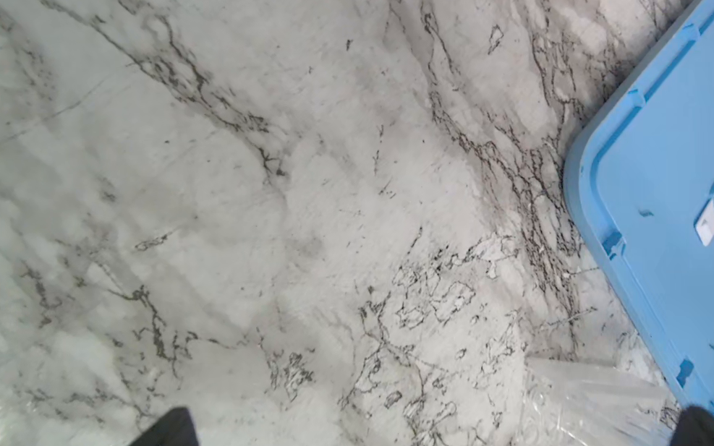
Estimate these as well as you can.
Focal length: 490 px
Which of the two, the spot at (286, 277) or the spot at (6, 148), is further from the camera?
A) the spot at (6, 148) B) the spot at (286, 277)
B
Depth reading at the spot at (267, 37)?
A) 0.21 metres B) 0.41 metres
A
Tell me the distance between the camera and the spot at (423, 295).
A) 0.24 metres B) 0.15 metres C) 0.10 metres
A
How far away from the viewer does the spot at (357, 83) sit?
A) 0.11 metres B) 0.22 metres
B
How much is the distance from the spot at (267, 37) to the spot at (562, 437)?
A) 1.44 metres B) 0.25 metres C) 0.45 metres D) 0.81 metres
B
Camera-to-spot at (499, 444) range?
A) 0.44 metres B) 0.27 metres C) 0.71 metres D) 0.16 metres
B
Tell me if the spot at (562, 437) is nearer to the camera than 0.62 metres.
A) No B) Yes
B
